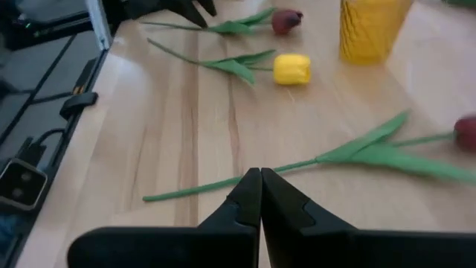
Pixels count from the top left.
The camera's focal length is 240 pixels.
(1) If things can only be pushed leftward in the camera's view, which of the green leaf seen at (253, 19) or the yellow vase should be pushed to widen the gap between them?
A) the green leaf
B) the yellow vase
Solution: A
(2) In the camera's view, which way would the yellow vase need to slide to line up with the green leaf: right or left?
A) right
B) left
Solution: B
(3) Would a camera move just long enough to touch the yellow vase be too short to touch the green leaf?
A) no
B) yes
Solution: B
